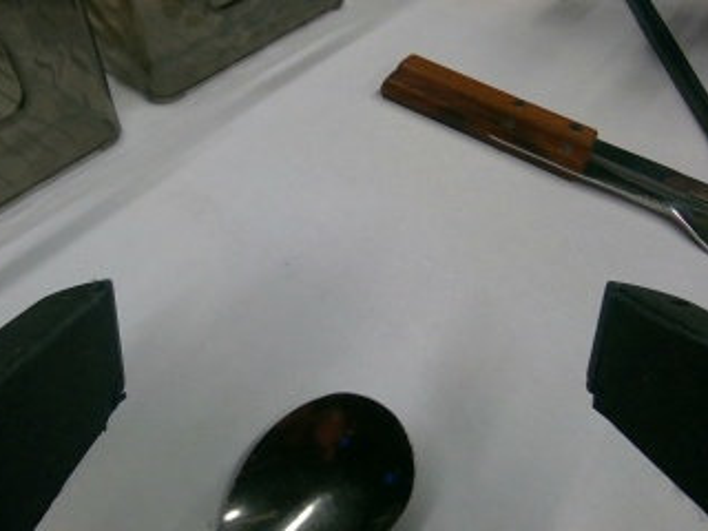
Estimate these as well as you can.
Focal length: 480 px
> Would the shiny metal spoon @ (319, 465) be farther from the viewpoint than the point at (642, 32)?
No.
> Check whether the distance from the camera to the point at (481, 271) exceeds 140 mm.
Yes.
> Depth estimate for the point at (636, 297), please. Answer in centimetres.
Roughly 8.2 cm.
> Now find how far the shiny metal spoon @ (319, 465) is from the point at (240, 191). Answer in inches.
4.5 in or so.
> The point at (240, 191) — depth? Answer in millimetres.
That's 190 mm.
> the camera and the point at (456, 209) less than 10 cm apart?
No.
